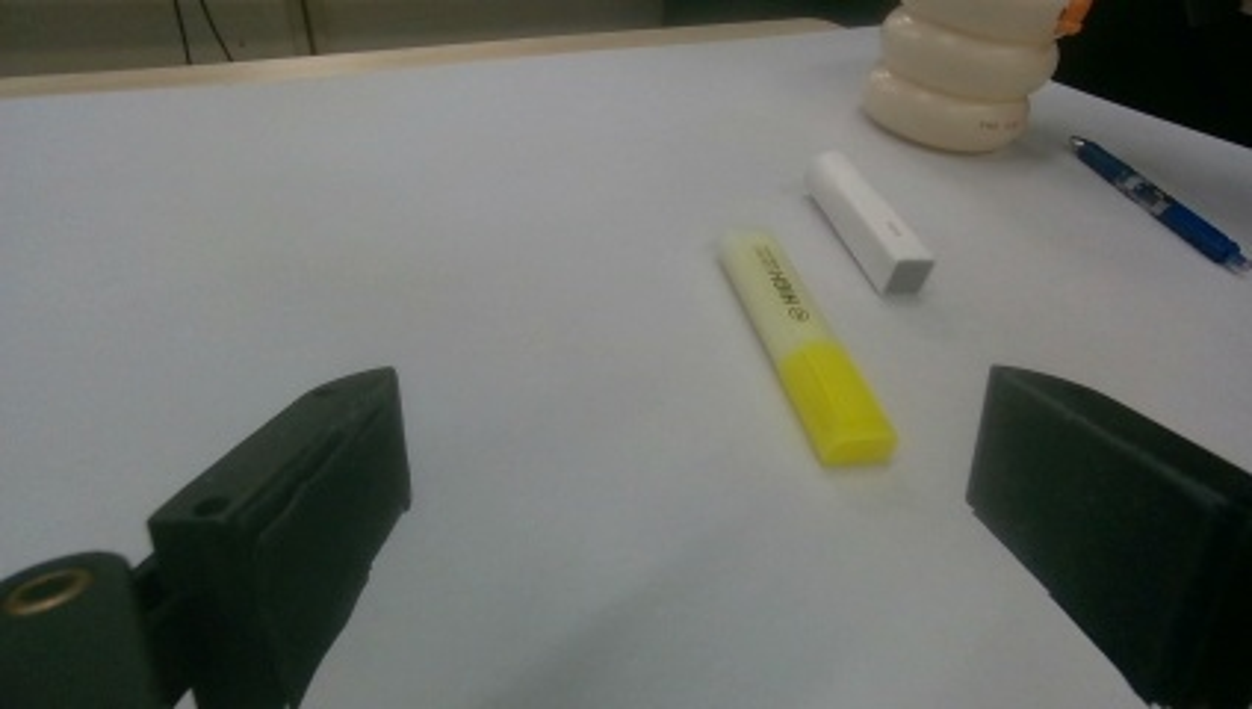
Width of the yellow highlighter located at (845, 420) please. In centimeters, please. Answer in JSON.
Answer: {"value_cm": 2.1}
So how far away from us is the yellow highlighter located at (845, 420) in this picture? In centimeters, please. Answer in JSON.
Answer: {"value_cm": 19.2}
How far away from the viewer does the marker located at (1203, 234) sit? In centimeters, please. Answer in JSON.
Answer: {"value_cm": 33.0}
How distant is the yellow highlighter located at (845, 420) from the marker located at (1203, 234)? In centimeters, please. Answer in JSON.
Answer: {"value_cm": 28.3}
